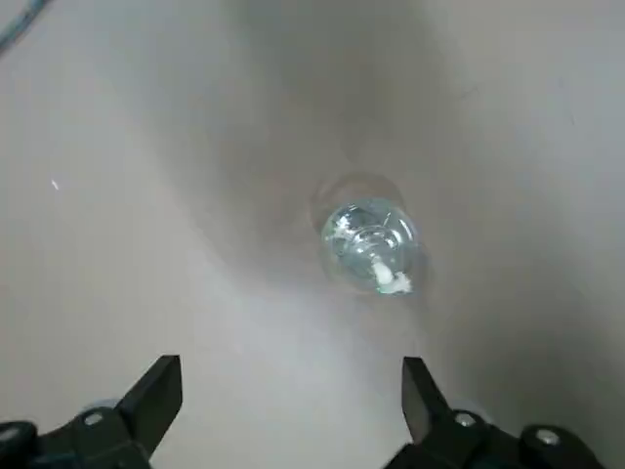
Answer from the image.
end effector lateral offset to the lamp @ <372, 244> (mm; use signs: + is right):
+57
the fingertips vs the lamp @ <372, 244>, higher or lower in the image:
lower
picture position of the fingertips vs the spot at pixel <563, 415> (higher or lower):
higher
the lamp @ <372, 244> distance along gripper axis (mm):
189
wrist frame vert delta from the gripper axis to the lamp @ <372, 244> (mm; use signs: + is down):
-23
